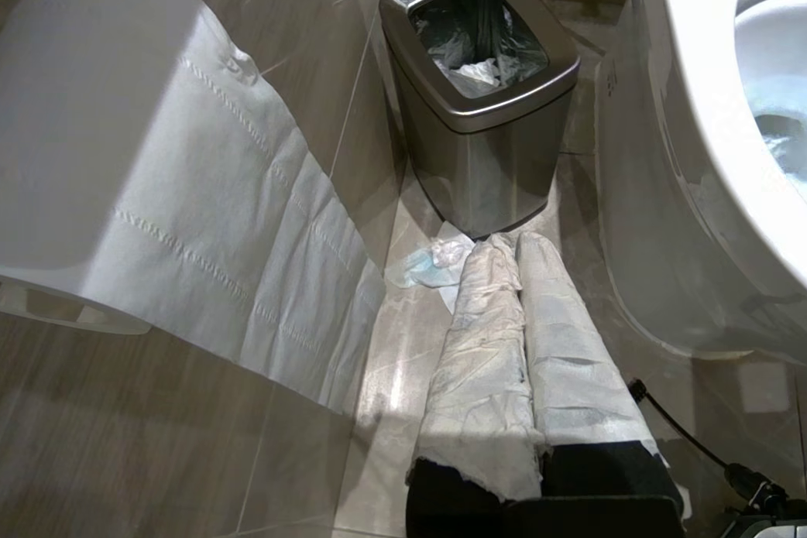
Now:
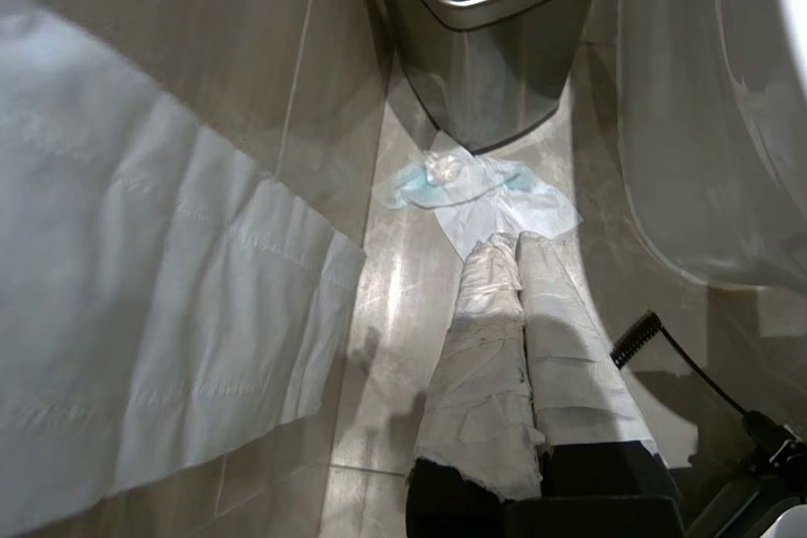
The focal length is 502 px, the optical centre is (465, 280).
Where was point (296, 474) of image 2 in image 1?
[304, 523]
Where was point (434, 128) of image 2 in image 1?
[440, 220]
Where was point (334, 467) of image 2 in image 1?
[336, 530]
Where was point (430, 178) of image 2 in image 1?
[435, 261]
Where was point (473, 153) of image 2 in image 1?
[474, 240]
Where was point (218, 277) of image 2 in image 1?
[302, 252]
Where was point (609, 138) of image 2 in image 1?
[592, 229]
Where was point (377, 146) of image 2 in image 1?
[390, 235]
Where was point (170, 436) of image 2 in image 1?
[265, 349]
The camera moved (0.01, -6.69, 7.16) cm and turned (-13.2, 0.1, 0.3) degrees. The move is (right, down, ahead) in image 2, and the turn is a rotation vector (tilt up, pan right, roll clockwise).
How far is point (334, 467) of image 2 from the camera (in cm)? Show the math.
In image 1: (336, 530)
Lens distortion: small
Corrected for the turn = (336, 530) rotated by (13.2, -0.1, -0.3) degrees = (346, 399)
Disparity in y = 399 - 467 = -68 px
Pixels from centre = 399 - 280 = 119 px
Depth = (focal length * move down - pixels from centre * move ahead) / disparity = (502 * (-6.69) - 119 * 7.16) / (-68) = (-3358.38 - 852.04) / (-68) = -4210.42 / (-68) = 61.9 cm
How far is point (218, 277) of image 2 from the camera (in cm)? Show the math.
In image 1: (302, 252)
Lens distortion: small
Corrected for the turn = (302, 252) rotated by (13.2, -0.1, -0.3) degrees = (294, 133)
Disparity in y = 133 - 277 = -144 px
Pixels from centre = 133 - 280 = -147 px
Depth = (focal length * move down - pixels from centre * move ahead) / disparity = (502 * (-6.69) - (-147) * 7.16) / (-144) = (-3358.38 - (-1052.52)) / (-144) = -2305.86 / (-144) = 16.0 cm
